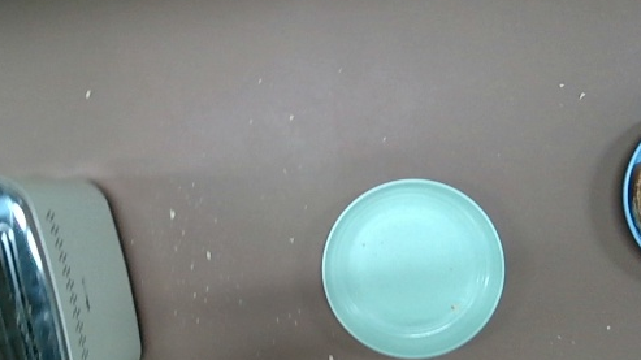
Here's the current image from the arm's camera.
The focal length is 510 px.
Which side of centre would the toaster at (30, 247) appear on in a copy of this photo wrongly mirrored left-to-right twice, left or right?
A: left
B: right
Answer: A
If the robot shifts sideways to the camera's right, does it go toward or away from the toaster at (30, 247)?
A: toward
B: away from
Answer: B
